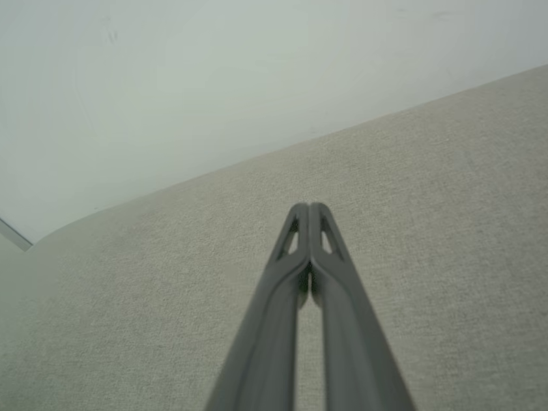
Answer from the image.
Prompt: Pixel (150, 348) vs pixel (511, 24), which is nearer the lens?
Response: pixel (150, 348)

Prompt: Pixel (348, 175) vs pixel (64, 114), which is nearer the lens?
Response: pixel (348, 175)

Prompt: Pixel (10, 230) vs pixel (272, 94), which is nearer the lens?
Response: pixel (272, 94)

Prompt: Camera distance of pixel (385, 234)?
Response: roughly 26.4 centimetres

